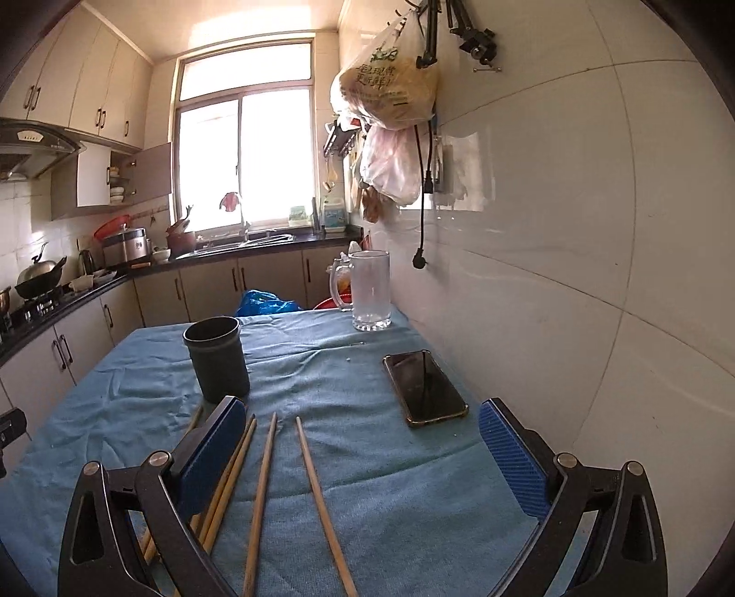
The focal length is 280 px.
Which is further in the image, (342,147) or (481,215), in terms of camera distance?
(342,147)

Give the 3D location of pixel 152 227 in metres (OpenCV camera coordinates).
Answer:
(-1.615, -0.695, 1.644)

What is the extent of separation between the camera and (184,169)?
166.0 cm

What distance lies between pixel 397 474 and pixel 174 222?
2272 mm

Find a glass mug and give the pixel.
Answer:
(370,289)

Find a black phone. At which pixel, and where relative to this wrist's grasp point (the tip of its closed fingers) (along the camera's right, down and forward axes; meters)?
(424, 387), offset (0.083, 0.058, 0.238)

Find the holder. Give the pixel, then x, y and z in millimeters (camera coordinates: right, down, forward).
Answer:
[216, 358], at (-185, 52, 321)

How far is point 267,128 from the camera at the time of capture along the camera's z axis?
170.5cm

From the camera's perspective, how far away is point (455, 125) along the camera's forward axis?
0.483 m

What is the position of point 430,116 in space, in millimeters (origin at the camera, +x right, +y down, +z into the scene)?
(158, -464, 518)

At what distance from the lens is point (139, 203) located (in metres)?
1.543

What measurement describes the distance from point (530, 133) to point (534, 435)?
1.420 feet

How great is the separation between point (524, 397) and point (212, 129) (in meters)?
2.462

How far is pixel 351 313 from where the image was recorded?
65.7 centimetres

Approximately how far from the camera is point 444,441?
28.2 cm

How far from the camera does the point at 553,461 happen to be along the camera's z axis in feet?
0.204

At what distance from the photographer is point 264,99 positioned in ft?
5.273

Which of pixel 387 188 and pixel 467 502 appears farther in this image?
pixel 387 188

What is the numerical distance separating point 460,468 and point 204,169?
2354 mm

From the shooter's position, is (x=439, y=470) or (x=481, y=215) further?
(x=481, y=215)

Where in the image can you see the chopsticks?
(264, 478)
